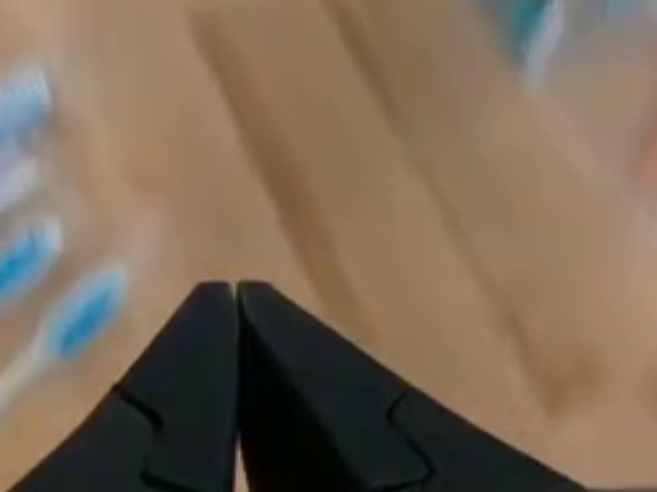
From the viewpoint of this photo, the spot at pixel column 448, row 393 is 248 mm away.
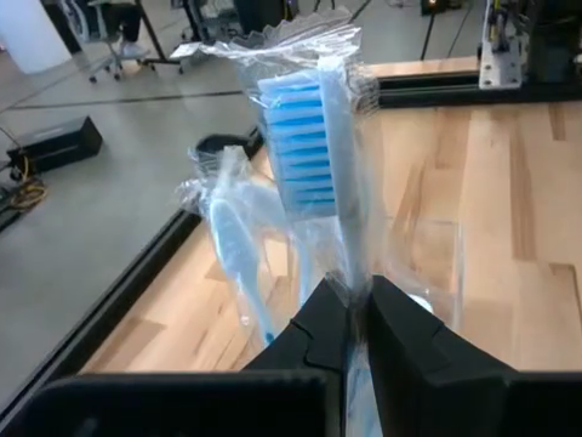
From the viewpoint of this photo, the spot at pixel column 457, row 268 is 325 mm away.
